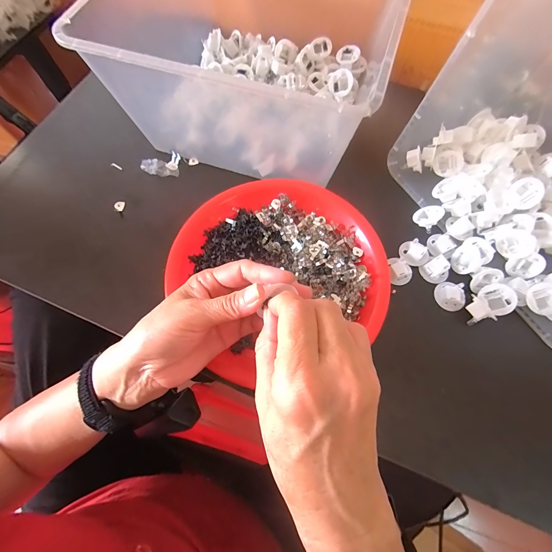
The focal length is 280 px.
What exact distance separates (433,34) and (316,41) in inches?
6.44

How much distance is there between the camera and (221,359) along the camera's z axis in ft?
0.89

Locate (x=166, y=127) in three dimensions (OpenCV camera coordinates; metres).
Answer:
(-0.146, -0.197, 0.372)

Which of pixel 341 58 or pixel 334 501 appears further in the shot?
pixel 341 58

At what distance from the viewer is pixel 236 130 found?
37.3 cm

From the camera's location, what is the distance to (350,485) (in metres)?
0.14

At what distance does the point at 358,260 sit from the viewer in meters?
0.31

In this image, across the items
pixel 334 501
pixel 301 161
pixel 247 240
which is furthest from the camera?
pixel 301 161

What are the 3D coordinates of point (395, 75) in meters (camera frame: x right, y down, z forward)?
(0.198, -0.332, 0.464)

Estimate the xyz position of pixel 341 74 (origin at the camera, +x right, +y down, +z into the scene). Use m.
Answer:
(0.090, -0.277, 0.384)

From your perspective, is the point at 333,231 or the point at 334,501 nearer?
the point at 334,501

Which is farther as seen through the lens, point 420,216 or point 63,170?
point 63,170

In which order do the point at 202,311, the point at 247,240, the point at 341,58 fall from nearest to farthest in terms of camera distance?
the point at 202,311 → the point at 247,240 → the point at 341,58

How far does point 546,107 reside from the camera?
340 millimetres

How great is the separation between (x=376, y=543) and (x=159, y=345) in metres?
0.17

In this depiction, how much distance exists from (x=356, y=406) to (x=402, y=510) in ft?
0.94

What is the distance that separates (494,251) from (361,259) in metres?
0.14

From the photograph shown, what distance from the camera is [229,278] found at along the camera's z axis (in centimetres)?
22.3

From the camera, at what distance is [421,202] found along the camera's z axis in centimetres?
35.5

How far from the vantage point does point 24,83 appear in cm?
110.7

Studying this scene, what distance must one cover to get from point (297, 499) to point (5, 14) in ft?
2.36

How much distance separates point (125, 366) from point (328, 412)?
0.15 m

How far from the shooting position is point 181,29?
1.433ft
